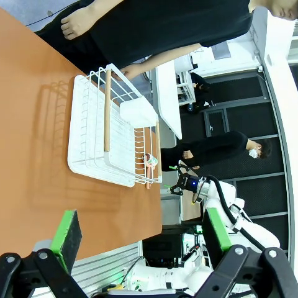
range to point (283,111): 2.9 m
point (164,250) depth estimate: 1.8 m
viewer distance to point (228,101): 3.3 m
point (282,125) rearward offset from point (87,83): 2.1 m
